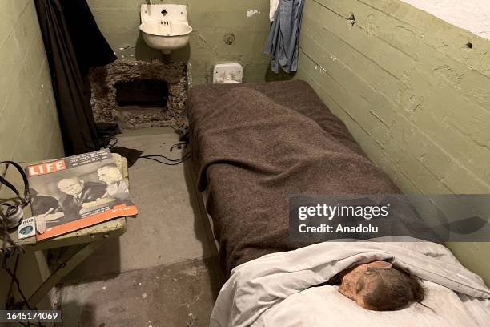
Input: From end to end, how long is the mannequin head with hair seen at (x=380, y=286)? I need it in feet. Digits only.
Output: 0.7
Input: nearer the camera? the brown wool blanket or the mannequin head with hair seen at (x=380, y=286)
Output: mannequin head with hair
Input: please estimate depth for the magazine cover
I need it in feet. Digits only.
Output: 4.6
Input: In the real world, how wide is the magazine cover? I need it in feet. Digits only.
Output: 0.9
